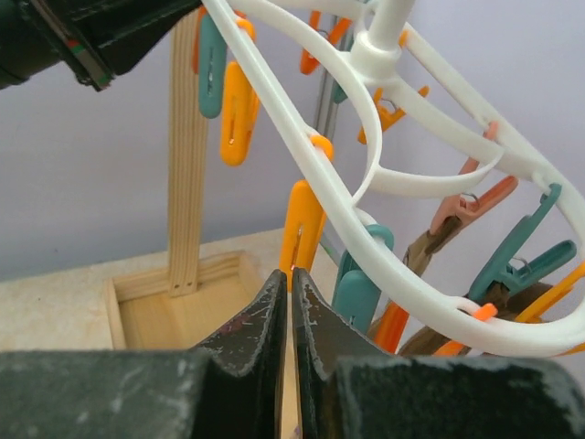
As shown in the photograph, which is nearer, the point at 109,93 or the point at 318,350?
the point at 318,350

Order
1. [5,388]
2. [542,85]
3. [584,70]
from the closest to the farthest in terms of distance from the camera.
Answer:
[5,388] → [584,70] → [542,85]

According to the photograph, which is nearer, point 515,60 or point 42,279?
point 515,60

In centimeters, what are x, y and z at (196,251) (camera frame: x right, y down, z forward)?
(-15.1, 5.2, 63.1)

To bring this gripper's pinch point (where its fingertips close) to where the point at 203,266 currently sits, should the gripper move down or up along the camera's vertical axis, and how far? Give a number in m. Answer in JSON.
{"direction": "down", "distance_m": 0.059}

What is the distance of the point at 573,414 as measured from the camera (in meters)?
0.031

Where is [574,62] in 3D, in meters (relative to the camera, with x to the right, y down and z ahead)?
(0.284, -0.158, 0.388)

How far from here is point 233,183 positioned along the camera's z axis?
81.0 centimetres

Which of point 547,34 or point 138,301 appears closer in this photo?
point 547,34

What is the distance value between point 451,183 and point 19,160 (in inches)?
26.17

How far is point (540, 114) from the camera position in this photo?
426mm

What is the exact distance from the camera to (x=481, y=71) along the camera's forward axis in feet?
1.588

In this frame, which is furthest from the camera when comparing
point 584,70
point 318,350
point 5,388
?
point 584,70

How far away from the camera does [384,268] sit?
0.142 metres

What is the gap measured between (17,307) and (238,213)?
0.421m

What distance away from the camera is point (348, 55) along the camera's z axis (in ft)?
0.641

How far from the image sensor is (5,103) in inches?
22.08

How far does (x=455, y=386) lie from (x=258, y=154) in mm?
779

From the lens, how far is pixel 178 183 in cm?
54.4

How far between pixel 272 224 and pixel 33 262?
1.553ft

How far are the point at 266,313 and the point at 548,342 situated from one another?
0.107m

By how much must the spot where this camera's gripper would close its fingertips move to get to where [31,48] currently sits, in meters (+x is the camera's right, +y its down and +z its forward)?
(-0.150, -0.120, 0.081)

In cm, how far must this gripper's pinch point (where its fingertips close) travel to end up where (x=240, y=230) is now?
74.8

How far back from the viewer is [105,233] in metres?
0.755

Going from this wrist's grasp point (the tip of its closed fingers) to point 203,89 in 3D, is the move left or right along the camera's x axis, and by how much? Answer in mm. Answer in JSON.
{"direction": "left", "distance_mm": 56}

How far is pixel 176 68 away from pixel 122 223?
400 mm

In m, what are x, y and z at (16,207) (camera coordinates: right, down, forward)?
(-0.454, -0.020, 0.655)
